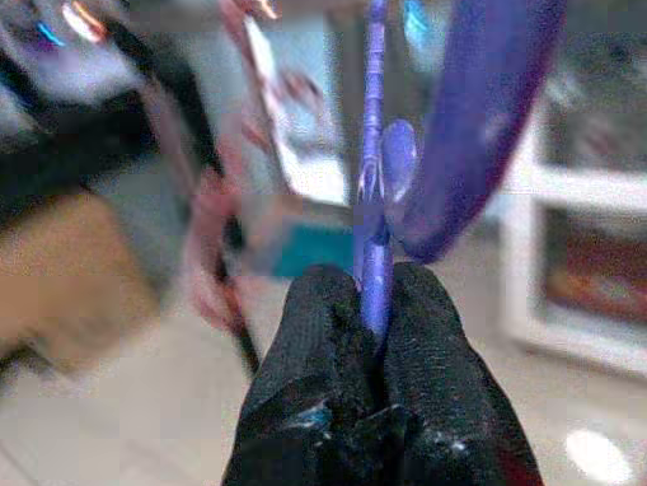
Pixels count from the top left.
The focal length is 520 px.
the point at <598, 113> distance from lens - 35.5 in
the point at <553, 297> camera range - 42.1 in
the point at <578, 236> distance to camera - 39.0 in
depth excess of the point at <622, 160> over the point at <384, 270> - 33.1 in
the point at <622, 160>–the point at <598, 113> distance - 3.9 in
